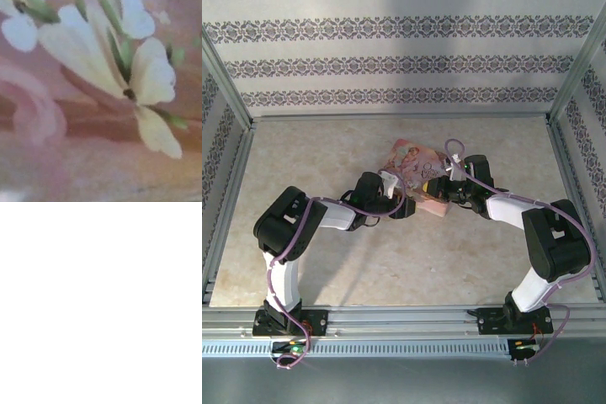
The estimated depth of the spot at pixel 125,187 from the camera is 5.0 cm.
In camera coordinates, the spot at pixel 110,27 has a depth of 6.1 cm.
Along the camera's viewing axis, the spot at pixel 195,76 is 7.2 cm out.
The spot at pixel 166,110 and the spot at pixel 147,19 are 1.8 cm apart.
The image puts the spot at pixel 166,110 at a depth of 6.1 cm.
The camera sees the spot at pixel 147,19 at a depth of 6.9 cm.
